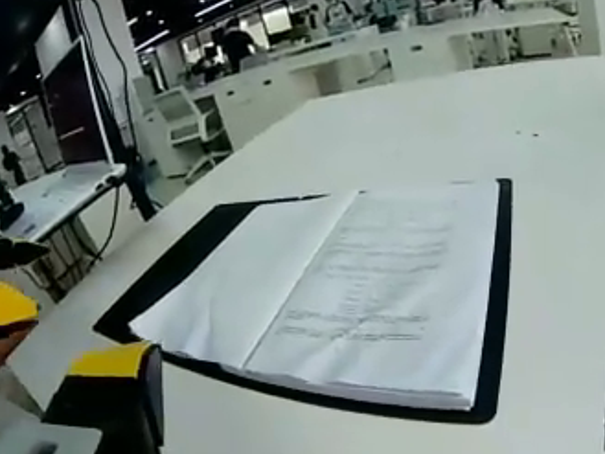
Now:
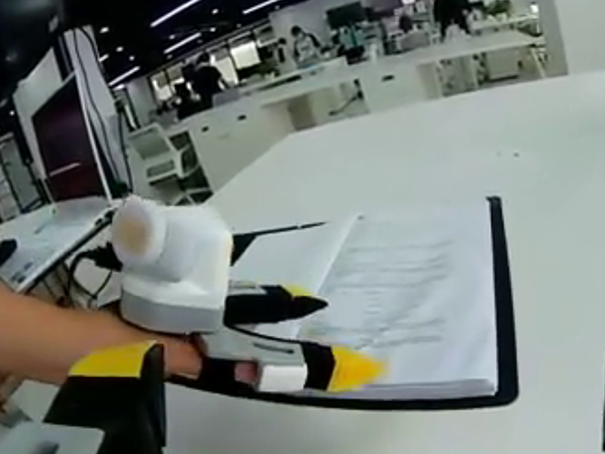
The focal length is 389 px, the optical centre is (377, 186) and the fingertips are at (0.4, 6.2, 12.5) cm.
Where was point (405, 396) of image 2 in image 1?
[375, 399]
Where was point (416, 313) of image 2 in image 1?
[400, 305]
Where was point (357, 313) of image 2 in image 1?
[338, 299]
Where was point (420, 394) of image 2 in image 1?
[390, 399]
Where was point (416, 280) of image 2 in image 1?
[407, 267]
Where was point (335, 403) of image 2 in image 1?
[307, 397]
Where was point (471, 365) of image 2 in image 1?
[449, 373]
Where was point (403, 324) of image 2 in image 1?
[384, 316]
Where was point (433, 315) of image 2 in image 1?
[417, 309]
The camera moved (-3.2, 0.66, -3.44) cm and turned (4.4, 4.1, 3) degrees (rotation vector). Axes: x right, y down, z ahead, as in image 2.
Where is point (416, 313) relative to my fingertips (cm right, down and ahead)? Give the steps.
Match in image 1: (400, 305)
Lens distortion: small
With the camera's turn undone = (400, 305) rotated by (-4.4, -4.1, -3) degrees = (380, 338)
Disparity in x = 380 - 416 = -36 px
Pixels from centre = 380 - 377 = 3 px
Depth = (focal length * move right - pixels from centre * move ahead) / disparity = (389 * (-3.2) - 3 * (-3.44)) / (-36) = (-1244.8 - (-10.32)) / (-36) = -1234.48 / (-36) = 34.3 cm
Right of the camera: about 3.5 cm
Down from the camera: about 11.7 cm
From the fingertips = (right, down, depth) - fingertips = (3.5, 11.7, 34.3) - (0.4, 6.2, 12.5) = (3.1, 5.5, 21.8) cm
Between the fingers? no
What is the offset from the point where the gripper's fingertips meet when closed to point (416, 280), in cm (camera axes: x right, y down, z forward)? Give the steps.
Match in image 1: (407, 267)
Lens distortion: small
With the camera's turn undone = (407, 267) rotated by (-4.4, -4.1, -3) degrees = (384, 297)
Disparity in x = 384 - 416 = -32 px
Pixels from centre = 384 - 377 = 7 px
Depth = (focal length * move right - pixels from centre * move ahead) / disparity = (389 * (-3.2) - 7 * (-3.44)) / (-32) = (-1244.8 - (-24.08)) / (-32) = -1220.72 / (-32) = 38.1 cm
Right of the camera: about 3.9 cm
Down from the camera: about 9.5 cm
From the fingertips = (right, down, depth) - fingertips = (3.9, 9.5, 38.1) - (0.4, 6.2, 12.5) = (3.5, 3.3, 25.6) cm
Between the fingers? no
